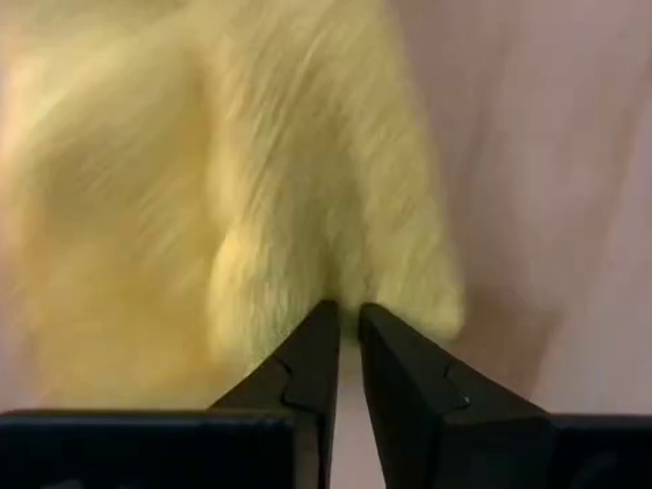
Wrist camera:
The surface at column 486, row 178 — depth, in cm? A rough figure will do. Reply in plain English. In camera coordinates, the surface at column 486, row 178 has a depth of 12 centimeters.
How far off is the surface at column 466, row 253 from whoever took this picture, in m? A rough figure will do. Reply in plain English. Looking through the camera, the surface at column 466, row 253 is about 0.13 meters away.
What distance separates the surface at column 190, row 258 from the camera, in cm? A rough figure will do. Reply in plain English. In this image, the depth of the surface at column 190, row 258 is roughly 10 centimeters.
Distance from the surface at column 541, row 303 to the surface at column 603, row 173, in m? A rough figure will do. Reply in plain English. A straight line from the surface at column 603, row 173 to the surface at column 541, row 303 would be 0.04 meters long.
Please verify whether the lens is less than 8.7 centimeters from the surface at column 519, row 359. no
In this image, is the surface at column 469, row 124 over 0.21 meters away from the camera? no
